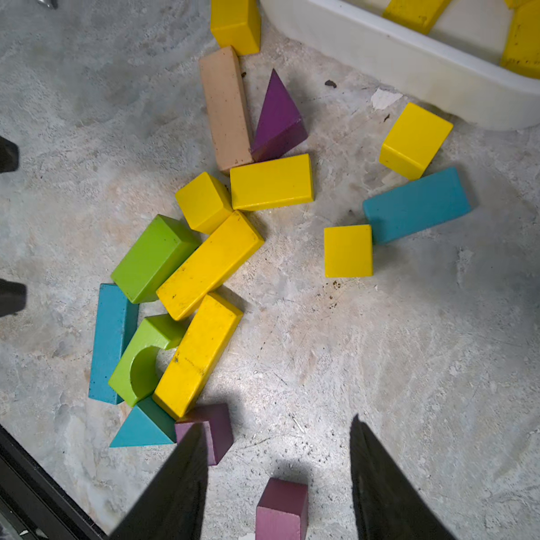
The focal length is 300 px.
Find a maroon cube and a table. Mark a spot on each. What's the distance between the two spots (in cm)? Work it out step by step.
Maroon cube: at (281, 506), depth ≈ 19.9 cm
Table: at (439, 350), depth ≈ 20.6 cm
Difference in the image plane ≈ 14.2 cm
Depth difference = 20.6 − 19.9 = 0.7 cm
Total distance = √(difference in the image plane² + depth difference²) = √(14.2² + 0.7²) = 14.2 cm
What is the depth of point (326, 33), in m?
0.200
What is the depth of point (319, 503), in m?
0.218
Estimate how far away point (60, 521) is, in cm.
26.8
